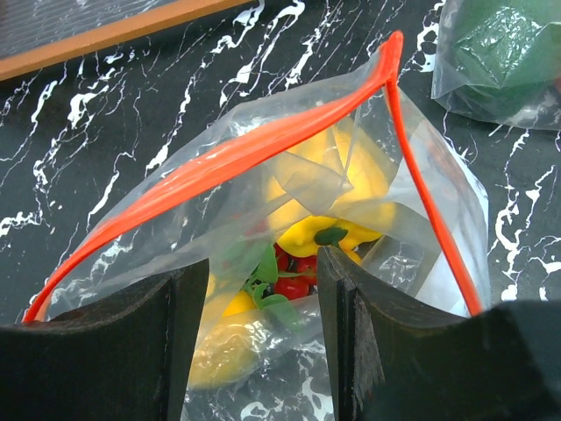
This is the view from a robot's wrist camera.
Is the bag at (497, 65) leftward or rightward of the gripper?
The bag at (497, 65)? right.

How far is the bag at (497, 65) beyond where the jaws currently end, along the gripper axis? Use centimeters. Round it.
Around 11cm forward.

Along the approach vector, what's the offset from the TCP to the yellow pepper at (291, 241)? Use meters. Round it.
Approximately 0.04m.

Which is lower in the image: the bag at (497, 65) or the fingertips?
In the image, the fingertips appear lower than the bag at (497, 65).

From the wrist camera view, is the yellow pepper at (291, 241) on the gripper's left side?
no

